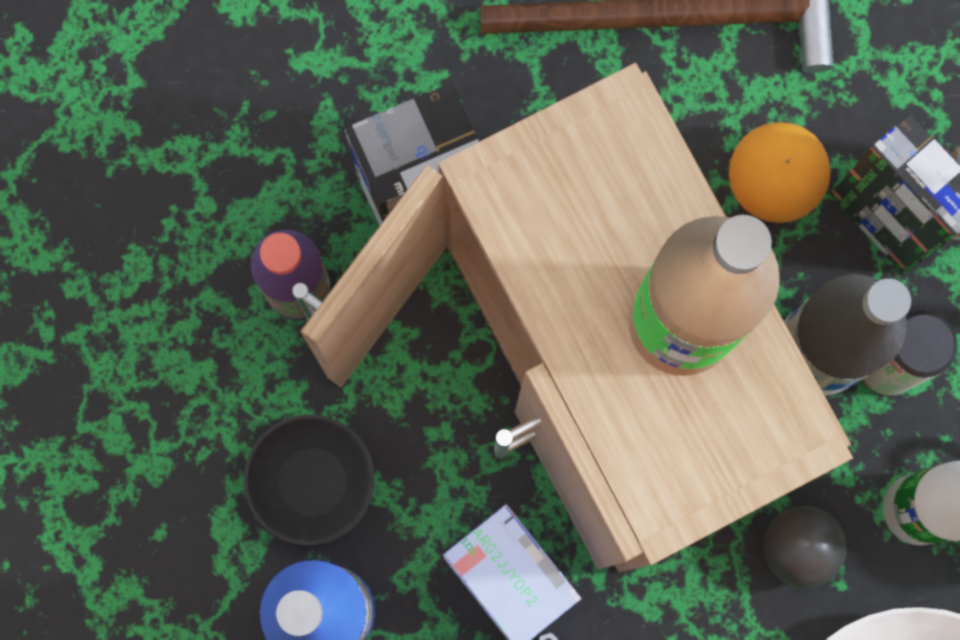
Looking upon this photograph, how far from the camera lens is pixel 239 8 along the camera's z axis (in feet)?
5.514

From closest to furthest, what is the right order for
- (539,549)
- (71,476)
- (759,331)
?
(759,331) < (539,549) < (71,476)

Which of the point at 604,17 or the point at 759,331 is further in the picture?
the point at 604,17

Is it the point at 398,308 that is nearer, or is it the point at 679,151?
the point at 679,151

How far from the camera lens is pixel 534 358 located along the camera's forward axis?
162.0cm

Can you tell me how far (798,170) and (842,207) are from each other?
0.295 ft

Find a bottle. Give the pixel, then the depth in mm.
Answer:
(850, 329), 1408 mm

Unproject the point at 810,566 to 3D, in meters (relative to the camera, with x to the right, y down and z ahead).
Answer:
(0.265, 0.198, 1.552)

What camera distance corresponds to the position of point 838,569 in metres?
1.568

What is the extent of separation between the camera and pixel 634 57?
5.502 ft

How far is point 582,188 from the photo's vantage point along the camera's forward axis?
54.00 inches

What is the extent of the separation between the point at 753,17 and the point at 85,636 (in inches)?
30.26

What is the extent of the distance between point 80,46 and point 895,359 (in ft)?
2.427

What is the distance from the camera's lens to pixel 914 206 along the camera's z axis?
4.940 feet

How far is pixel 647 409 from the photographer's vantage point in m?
1.349

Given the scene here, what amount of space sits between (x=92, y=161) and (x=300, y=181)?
17.9 cm

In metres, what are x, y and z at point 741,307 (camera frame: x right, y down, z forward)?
(0.154, -0.007, 1.142)

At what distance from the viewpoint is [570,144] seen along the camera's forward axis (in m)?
1.376
